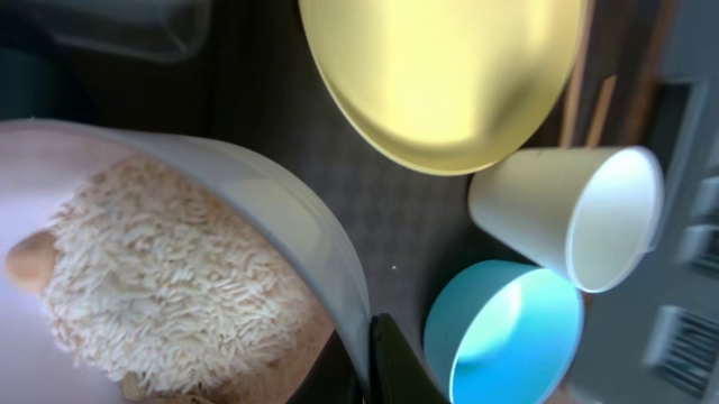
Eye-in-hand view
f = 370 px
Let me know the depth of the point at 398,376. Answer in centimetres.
Roughly 6.1 centimetres.
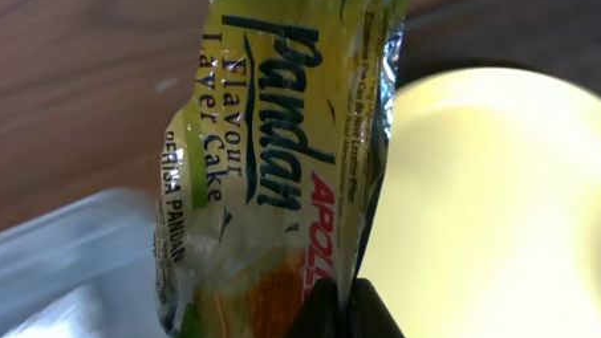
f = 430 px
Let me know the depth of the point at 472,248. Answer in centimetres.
Roughly 22.4 centimetres.
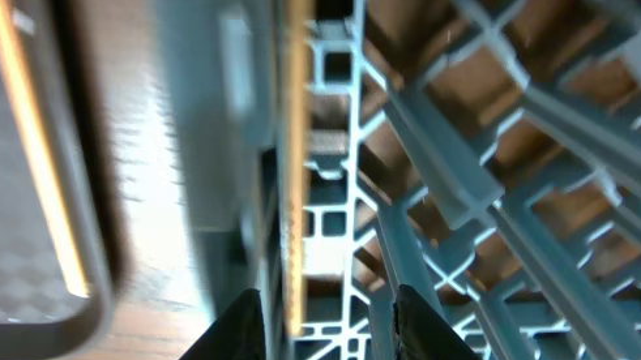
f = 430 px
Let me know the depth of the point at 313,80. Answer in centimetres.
Roughly 15.5 centimetres.
